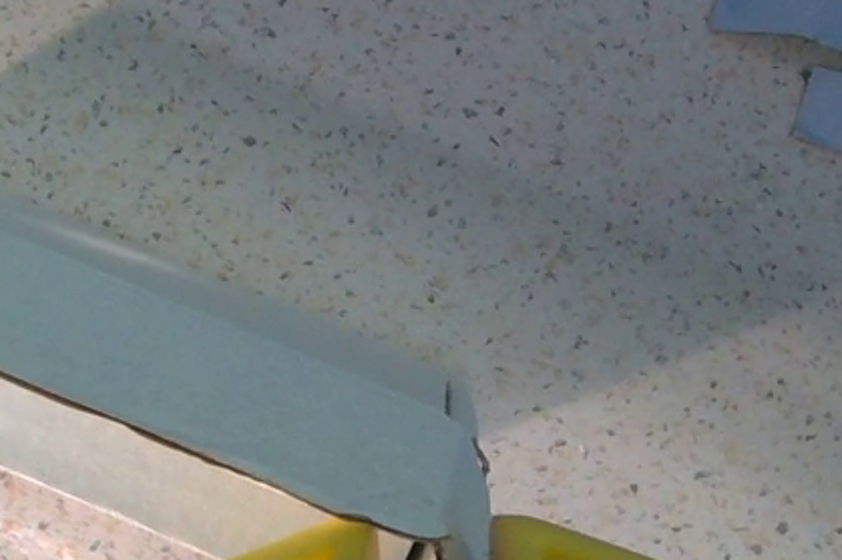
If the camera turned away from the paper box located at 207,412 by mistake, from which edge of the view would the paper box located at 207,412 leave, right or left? left
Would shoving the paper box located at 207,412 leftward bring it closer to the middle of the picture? no
